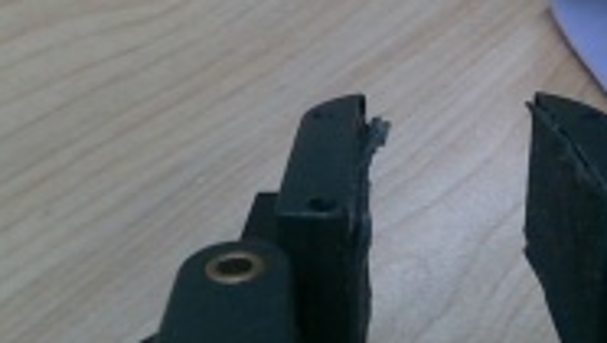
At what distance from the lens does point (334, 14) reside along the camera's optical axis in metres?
0.178

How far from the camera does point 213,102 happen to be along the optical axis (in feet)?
0.549

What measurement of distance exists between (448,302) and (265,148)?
0.052 m

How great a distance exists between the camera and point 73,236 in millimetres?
154

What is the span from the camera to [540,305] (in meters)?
0.143

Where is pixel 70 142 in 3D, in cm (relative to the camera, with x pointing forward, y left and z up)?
(16.4, 5.2, 0.7)

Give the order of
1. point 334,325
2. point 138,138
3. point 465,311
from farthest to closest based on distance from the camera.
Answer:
point 138,138 > point 465,311 > point 334,325

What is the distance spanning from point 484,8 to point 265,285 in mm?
132

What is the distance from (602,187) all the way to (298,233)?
3.2 cm

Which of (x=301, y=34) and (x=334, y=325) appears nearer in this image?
(x=334, y=325)

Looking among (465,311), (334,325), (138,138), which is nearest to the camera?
(334,325)

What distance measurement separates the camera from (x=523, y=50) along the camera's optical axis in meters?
0.171

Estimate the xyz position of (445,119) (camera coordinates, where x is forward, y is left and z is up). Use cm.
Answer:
(16.3, -3.3, 1.2)

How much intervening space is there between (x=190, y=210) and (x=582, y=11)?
0.109m

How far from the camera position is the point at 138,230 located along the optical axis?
0.154m

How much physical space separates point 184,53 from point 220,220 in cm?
4.5

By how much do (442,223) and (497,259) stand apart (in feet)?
0.045

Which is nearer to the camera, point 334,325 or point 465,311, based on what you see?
point 334,325

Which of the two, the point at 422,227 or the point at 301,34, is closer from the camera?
the point at 422,227

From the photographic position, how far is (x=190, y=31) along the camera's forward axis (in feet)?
0.582

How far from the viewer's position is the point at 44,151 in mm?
163

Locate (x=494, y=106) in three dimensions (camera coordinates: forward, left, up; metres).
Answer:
(0.164, -0.046, 0.016)

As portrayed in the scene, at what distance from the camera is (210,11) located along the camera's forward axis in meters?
0.180
